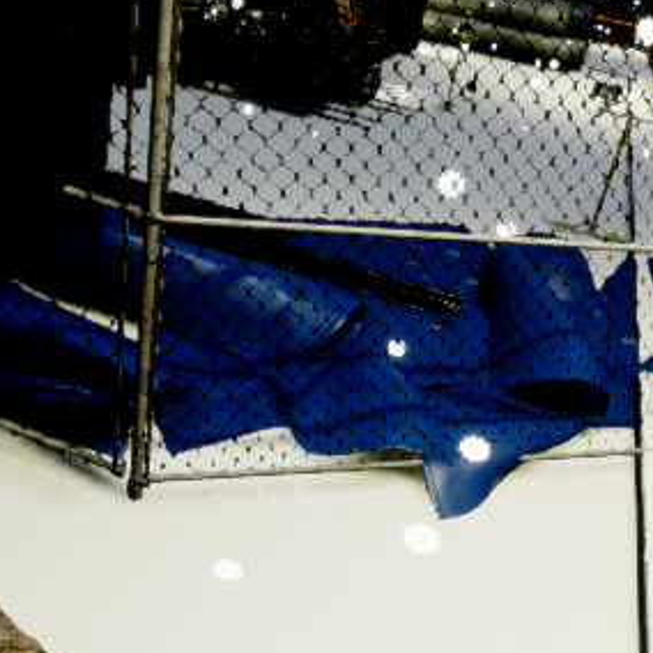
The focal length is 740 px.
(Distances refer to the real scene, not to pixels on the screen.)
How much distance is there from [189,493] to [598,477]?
2536 mm

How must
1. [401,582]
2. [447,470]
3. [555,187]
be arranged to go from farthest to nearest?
[555,187] → [447,470] → [401,582]

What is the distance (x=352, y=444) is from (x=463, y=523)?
0.75 m

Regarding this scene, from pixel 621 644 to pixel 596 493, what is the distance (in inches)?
44.8

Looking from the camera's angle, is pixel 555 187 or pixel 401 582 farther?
pixel 555 187

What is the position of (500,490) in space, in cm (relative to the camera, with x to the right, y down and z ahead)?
(103, 97, 433)

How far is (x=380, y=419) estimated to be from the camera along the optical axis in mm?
4360

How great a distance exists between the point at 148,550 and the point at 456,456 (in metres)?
1.77

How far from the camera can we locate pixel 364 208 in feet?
27.6

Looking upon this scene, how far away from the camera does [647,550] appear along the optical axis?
3.85m

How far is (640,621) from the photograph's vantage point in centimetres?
356

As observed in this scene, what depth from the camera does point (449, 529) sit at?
13.1 feet

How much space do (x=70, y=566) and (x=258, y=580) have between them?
85cm

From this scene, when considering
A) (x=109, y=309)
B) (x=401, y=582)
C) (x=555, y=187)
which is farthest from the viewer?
(x=555, y=187)

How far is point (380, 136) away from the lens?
1162cm

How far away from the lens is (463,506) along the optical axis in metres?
4.08

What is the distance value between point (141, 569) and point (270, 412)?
4.64 feet

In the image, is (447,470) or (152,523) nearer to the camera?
(152,523)

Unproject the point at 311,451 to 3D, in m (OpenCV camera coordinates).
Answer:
(-0.08, 0.72, 4.22)

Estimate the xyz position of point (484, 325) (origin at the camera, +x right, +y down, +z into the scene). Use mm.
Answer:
(1285, -6, 5934)

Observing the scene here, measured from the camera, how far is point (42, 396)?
4024 mm

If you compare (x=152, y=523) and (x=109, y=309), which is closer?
(x=152, y=523)

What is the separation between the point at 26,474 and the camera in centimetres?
382
